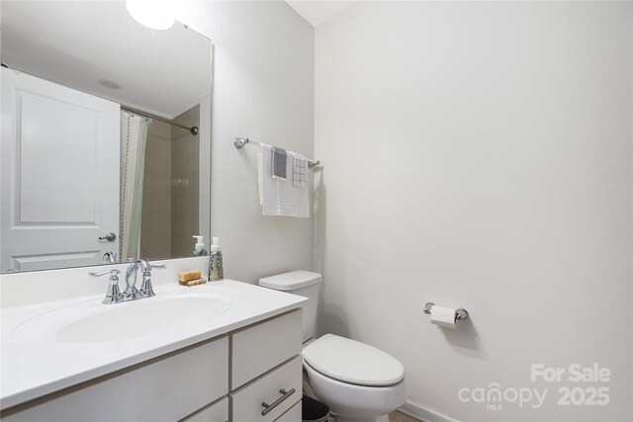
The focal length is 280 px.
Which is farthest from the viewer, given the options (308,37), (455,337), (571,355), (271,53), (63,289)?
(308,37)

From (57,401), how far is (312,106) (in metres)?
1.88

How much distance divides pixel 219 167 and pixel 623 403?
6.24ft

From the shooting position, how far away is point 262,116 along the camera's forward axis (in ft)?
5.17

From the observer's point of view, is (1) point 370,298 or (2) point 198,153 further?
(1) point 370,298

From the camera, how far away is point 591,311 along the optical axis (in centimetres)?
108

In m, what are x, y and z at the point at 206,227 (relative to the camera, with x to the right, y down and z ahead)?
(-0.52, 0.08, 1.30)

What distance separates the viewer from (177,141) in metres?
1.24

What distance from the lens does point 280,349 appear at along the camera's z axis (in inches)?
34.7

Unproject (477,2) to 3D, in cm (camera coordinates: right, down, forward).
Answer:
(78, -101, 134)

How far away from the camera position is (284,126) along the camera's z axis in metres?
1.72

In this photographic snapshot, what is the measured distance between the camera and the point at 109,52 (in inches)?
41.1

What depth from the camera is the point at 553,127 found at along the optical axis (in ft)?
3.82

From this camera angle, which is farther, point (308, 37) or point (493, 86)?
point (308, 37)

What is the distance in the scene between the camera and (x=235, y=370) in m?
0.75

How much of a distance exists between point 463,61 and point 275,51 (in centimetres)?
105

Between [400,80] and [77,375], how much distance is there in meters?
1.76

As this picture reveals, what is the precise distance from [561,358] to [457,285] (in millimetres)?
457

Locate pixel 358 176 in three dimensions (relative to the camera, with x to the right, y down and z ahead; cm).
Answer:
(27, -22, 174)

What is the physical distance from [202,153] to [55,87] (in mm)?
528

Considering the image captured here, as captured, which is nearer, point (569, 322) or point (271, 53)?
point (569, 322)

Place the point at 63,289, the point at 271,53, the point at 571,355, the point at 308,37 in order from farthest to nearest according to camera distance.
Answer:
1. the point at 308,37
2. the point at 271,53
3. the point at 571,355
4. the point at 63,289

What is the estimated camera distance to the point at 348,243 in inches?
69.7
